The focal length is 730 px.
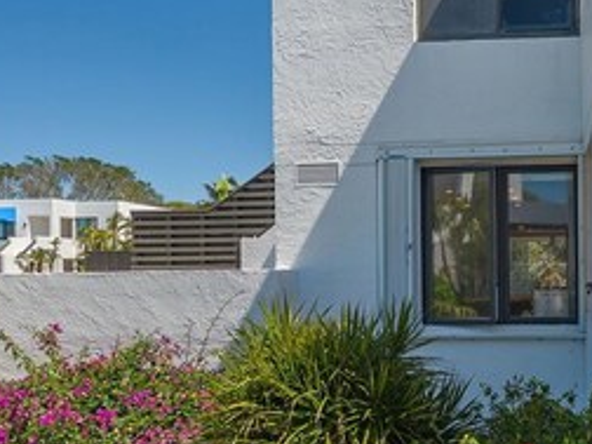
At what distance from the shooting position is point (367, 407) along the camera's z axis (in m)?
3.85

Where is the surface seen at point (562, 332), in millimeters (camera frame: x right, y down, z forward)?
(2374, 985, 6140)

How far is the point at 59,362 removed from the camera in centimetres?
518

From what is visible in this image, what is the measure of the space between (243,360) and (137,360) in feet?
3.80

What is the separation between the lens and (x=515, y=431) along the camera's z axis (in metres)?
3.50

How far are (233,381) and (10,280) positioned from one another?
9.83 ft

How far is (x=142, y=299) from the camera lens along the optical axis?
6232 mm

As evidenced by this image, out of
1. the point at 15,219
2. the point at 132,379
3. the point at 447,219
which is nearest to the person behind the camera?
the point at 132,379

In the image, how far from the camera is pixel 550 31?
6467 millimetres

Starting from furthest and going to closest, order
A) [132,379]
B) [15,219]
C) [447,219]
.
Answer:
[15,219], [447,219], [132,379]

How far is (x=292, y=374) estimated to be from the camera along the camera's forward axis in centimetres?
397

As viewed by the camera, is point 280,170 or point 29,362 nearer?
point 29,362

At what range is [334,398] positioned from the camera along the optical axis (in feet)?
12.7

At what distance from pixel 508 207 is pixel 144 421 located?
3738mm

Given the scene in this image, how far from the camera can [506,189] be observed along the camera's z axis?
6588 millimetres

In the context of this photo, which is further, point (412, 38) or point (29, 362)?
point (412, 38)

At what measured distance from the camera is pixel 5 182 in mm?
66837

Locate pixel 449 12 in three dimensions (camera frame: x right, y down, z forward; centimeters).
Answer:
(146, -197, 683)

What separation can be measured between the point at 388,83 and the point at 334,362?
350 cm

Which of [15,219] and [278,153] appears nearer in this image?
[278,153]

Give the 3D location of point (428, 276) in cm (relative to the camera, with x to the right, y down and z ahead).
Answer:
(126, 51, 675)

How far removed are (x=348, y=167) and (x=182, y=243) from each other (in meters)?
2.55

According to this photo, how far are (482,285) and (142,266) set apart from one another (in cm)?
396
